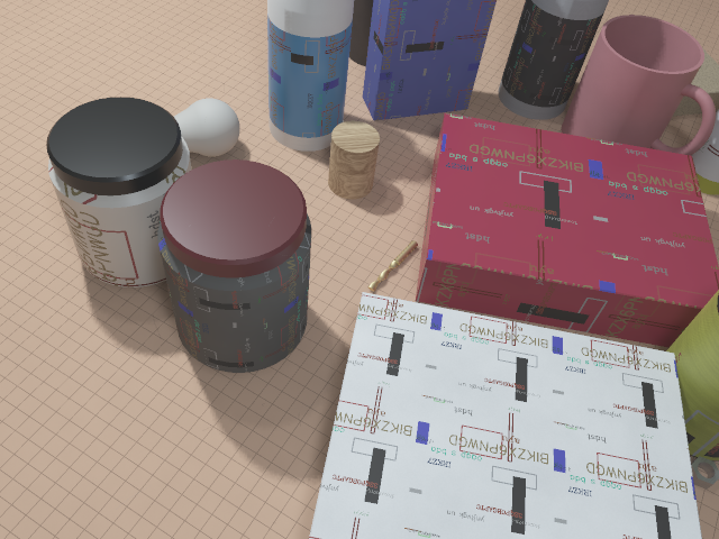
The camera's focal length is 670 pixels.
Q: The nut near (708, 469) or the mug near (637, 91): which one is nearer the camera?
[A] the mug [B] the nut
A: [B] the nut
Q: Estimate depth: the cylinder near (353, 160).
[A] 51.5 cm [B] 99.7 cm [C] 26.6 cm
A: [A] 51.5 cm
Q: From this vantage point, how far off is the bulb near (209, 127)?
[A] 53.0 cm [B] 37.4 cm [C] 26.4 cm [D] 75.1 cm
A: [A] 53.0 cm
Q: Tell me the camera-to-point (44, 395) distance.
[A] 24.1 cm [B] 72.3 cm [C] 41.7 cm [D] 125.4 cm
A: [C] 41.7 cm
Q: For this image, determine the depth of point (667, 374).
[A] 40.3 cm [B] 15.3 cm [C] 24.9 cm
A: [A] 40.3 cm
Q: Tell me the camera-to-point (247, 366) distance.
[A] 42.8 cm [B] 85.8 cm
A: [A] 42.8 cm
